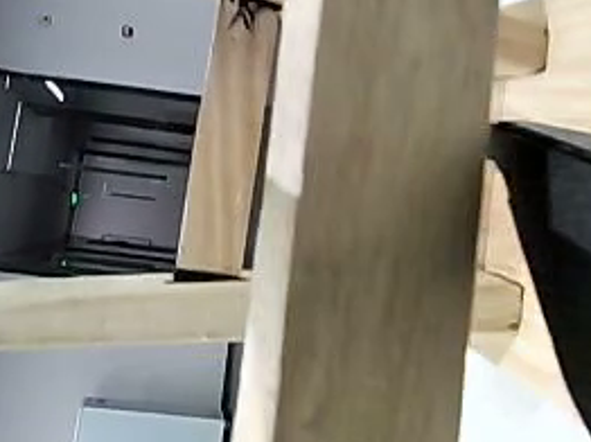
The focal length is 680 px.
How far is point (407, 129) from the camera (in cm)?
8.0
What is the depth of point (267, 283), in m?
0.08
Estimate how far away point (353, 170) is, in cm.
7.7
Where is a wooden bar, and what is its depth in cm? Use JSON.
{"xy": [346, 427], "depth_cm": 7.5}
